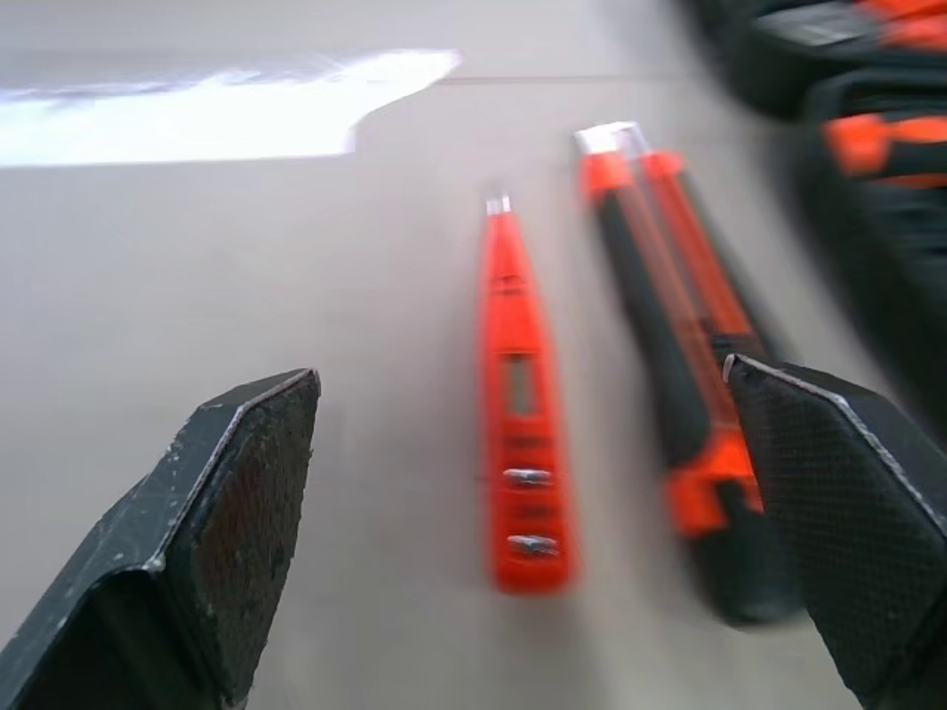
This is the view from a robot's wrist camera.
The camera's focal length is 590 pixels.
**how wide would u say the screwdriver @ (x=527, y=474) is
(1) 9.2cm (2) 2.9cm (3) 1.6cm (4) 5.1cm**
3

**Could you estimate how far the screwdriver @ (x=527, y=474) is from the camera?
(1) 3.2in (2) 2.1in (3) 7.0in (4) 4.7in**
4

